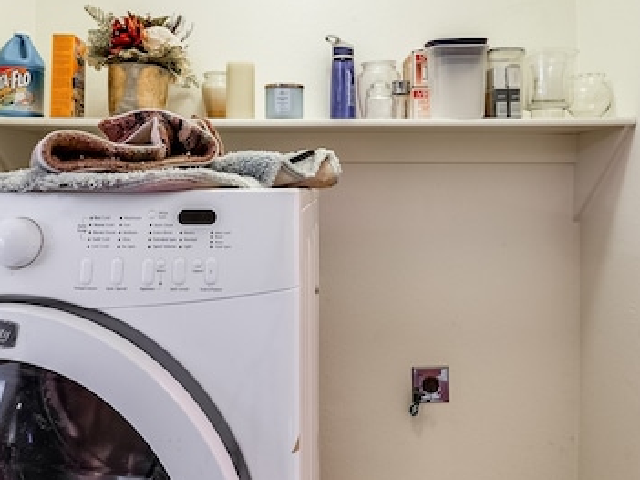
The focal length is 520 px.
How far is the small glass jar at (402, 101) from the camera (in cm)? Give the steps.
Edges: (401, 79), (401, 118)
Actual size ≈ 9.6 cm
Size in the image = 118 − 79 = 39 px
Depth = focal length × actual size / size in the image = 520 × 9.6 / 39 = 128.0 cm
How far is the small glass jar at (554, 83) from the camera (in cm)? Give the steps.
Edges: (552, 48), (550, 117)
Actual size ≈ 16.5 cm
Size in the image = √((552 − 550)² + (117 − 48)²) = 69 px
Depth = focal length × actual size / size in the image = 520 × 16.5 / 69 = 124.3 cm
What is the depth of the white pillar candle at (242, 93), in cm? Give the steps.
Edges: (240, 61), (240, 119)
Actual size ≈ 14.0 cm
Size in the image = 119 − 61 = 58 px
Depth = focal length × actual size / size in the image = 520 × 14.0 / 58 = 125.5 cm
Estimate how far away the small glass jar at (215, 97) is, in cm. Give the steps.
Edges: (213, 70), (213, 118)
Actual size ≈ 12.1 cm
Size in the image = 118 − 70 = 48 px
Depth = focal length × actual size / size in the image = 520 × 12.1 / 48 = 131.1 cm
